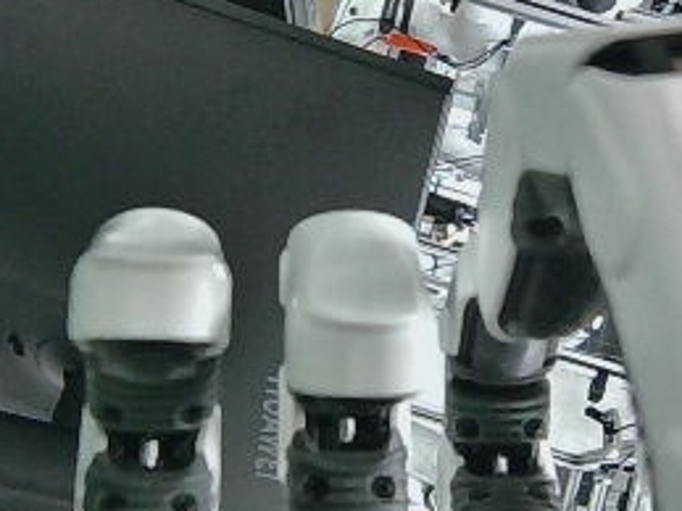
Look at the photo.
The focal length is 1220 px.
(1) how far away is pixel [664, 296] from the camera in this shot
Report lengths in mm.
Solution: 94mm
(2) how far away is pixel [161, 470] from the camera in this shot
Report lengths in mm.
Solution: 190mm
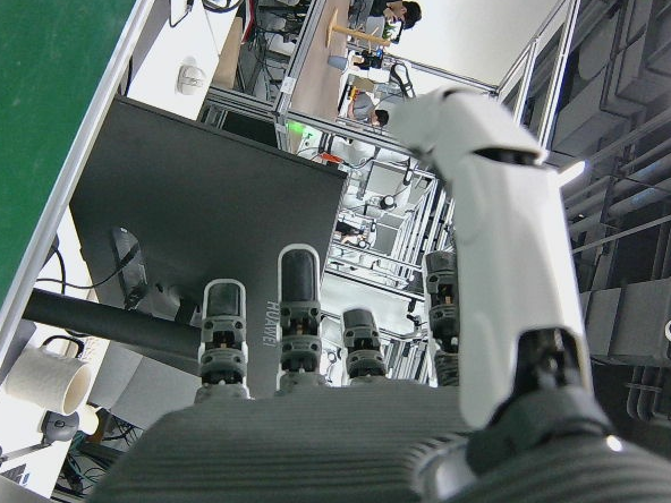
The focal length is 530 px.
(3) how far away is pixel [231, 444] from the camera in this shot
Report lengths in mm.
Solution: 100mm
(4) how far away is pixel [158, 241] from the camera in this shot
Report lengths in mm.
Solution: 622mm
